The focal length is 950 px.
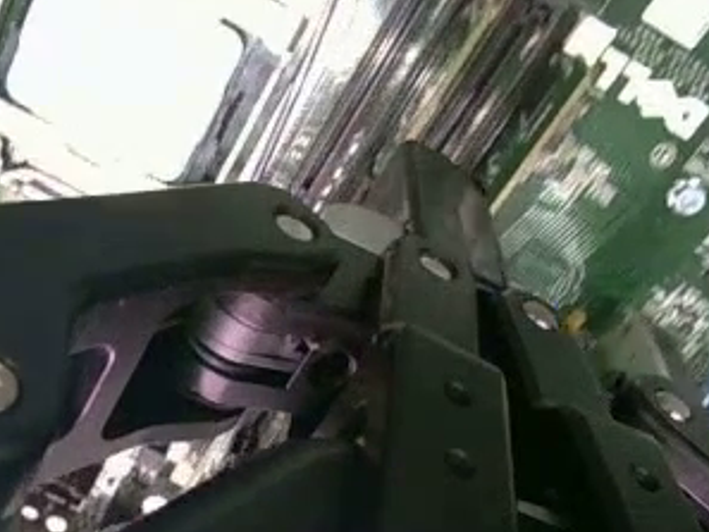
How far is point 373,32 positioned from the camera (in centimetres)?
19.7

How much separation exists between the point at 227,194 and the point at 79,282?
34 millimetres

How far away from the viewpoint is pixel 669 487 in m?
0.099

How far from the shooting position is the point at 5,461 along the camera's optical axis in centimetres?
7.0

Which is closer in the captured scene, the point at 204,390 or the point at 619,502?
the point at 619,502

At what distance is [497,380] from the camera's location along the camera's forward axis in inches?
4.09

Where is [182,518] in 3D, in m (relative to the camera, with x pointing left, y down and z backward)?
(0.014, 0.020, -0.075)

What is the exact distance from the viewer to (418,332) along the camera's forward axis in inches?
4.14

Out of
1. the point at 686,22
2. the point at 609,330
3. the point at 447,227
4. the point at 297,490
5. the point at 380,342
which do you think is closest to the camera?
the point at 297,490

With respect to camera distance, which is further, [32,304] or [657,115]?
[657,115]

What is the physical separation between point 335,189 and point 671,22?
8.0 cm

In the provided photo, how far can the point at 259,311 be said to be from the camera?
11.5 centimetres

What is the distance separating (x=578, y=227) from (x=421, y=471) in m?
0.141

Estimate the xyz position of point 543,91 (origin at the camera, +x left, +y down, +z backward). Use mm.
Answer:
(-38, -35, -189)

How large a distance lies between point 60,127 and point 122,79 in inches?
0.77

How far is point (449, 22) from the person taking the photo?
0.191m

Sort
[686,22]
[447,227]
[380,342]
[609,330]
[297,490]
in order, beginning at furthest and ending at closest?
1. [609,330]
2. [686,22]
3. [447,227]
4. [380,342]
5. [297,490]

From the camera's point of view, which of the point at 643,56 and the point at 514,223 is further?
the point at 514,223

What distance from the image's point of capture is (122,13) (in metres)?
0.195

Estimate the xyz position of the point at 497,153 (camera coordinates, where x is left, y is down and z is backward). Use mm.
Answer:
(-31, -24, -205)

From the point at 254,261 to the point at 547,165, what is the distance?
0.114 metres

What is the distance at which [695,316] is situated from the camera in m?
0.222
